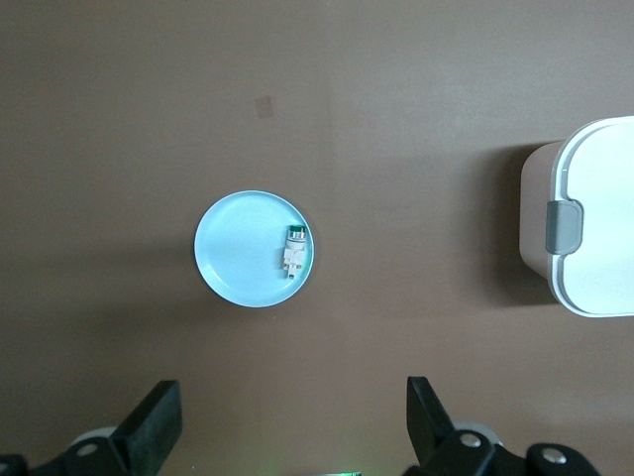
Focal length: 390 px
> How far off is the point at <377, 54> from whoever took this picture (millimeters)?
Around 553mm
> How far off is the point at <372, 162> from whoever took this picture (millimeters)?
Around 584mm
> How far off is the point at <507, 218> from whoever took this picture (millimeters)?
Around 600mm
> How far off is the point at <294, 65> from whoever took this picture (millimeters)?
Around 557mm
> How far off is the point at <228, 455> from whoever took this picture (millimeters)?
Around 687mm
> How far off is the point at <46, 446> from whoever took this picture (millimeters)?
Around 684mm
